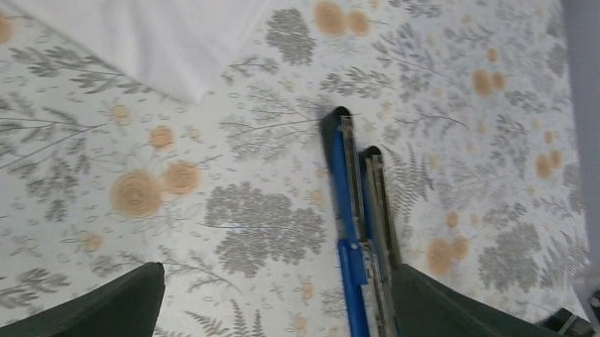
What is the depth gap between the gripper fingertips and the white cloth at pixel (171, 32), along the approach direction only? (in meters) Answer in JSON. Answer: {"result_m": 0.247}
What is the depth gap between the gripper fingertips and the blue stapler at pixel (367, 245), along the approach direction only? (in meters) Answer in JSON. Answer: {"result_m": 0.156}
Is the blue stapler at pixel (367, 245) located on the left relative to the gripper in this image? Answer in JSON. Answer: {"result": false}
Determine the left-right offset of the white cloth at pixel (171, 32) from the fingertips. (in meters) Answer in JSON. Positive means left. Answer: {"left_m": 0.091}
